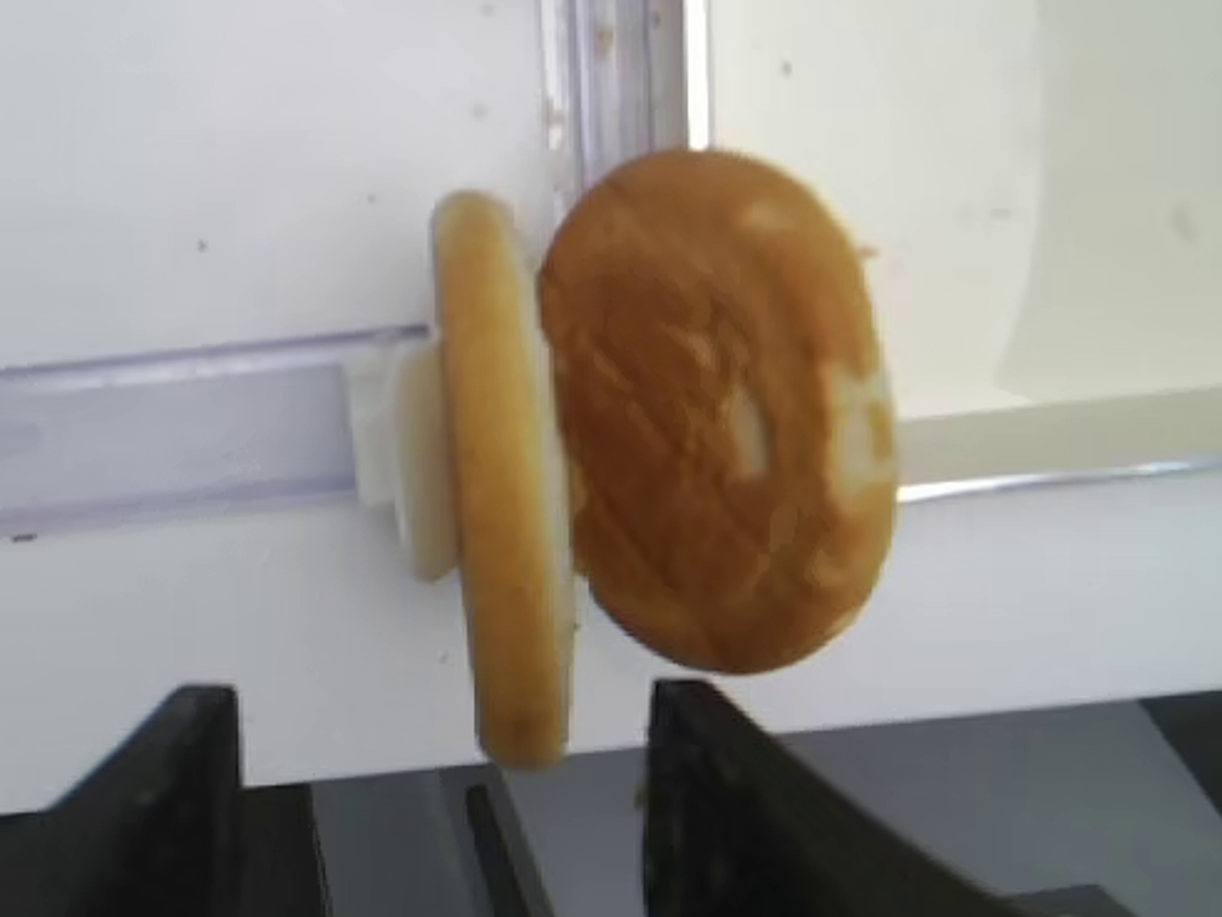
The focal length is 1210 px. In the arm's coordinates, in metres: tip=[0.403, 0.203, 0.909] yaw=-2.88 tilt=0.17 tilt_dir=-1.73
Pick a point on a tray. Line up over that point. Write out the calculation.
Tray: at (1029, 249)
Going straight down, the gripper lands at: (406, 553)
Offset right in the image ≈ 0.132 m
Offset up in the image ≈ 0.045 m
Image right, in the arm's axes = (cos(yaw), sin(yaw)) = (cos(-2.88), sin(-2.88)) = (-0.966, -0.259)
Image up, in the arm's axes = (-sin(yaw), cos(yaw)) = (0.259, -0.966)
Move = offset right × image right + offset up × image up = 0.132 × (-0.966, -0.259) + 0.045 × (0.259, -0.966) = (-0.116, -0.078) m
Goal = tip + move = (0.403, 0.203) + (-0.116, -0.078) = (0.287, 0.125) m
Length of the move = √((-0.116)² + (-0.078)²) = 0.140 m
Lined up to begin with (within 0.02 m)? 0.140 ≥ 0.02, so no
